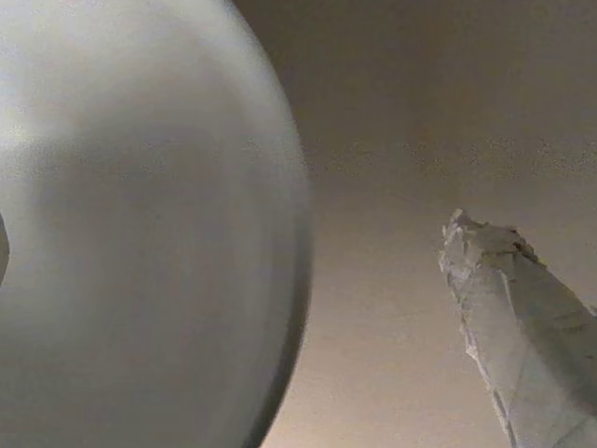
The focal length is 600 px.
How far is pixel (361, 122) from me, looking through this camera in cm? Round it. Use a full sentence. The camera is separated from pixel (361, 122) by 15 cm.
How far is pixel (223, 25) from me, looking through this camera in cm? Round it. Use a full sentence. The camera is separated from pixel (223, 25) by 10 cm.
How far is pixel (345, 4) from me, looking through this camera in cm? Round it. Use a full sentence. The camera is separated from pixel (345, 4) by 15 cm.
How far is pixel (22, 341) from me, looking through this camera in cm? Round it. Use a full sentence. The camera is separated from pixel (22, 341) by 14 cm.
How far is pixel (368, 308) from me, looking through this camera in cm? Round it. Use a full sentence. The camera is separated from pixel (368, 308) by 15 cm.
